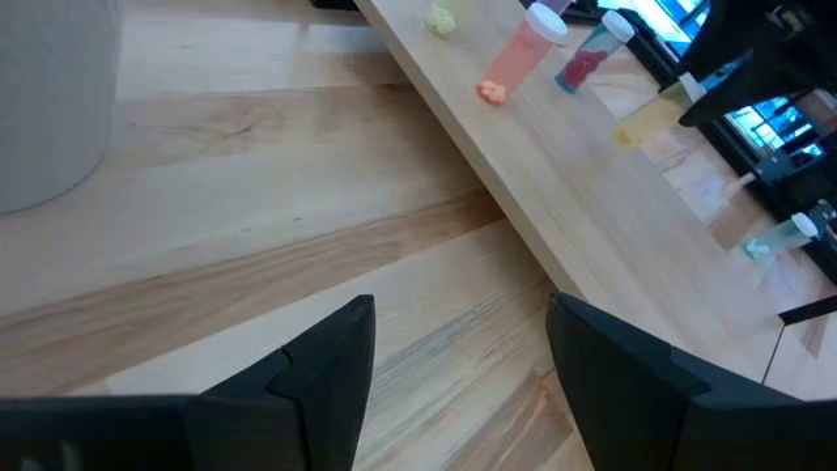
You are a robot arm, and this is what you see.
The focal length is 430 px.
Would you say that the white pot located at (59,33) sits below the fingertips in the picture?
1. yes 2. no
2. no
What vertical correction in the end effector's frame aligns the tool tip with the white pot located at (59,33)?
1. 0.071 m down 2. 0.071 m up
2. 0.071 m up
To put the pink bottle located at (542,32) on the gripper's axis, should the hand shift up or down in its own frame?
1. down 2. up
2. up
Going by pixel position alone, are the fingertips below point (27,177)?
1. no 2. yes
2. yes
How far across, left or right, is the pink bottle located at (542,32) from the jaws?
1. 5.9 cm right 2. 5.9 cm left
1. 5.9 cm right
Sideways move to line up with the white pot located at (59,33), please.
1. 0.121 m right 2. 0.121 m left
2. 0.121 m left
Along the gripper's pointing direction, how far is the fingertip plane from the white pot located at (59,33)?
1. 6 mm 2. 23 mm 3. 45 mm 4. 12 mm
3. 45 mm
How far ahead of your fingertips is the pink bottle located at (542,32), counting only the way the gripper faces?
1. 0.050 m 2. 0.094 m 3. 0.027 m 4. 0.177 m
4. 0.177 m
